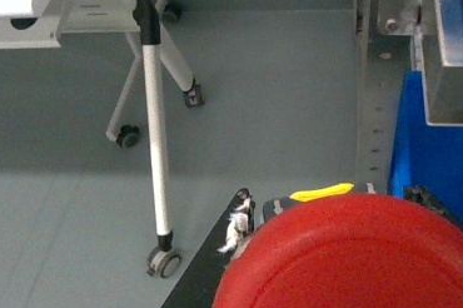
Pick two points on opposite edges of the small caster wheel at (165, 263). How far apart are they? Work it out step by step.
True span ≈ 6.5 cm
Endpoints: (147, 261), (178, 265)
Span in the image = √((178 - 147)² + (265 - 261)²) = 31 px
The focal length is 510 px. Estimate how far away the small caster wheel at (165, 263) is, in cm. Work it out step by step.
Depth = focal length · true span / span in the image = 510 · 6.5 / 31 = 106.9 cm
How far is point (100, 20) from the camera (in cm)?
105.3
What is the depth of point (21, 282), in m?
1.09
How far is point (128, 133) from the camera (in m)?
1.26
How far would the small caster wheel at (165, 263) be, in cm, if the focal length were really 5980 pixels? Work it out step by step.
Depth = focal length · true span / span in the image = 5980 · 6.5 / 31 = 1253.9 cm
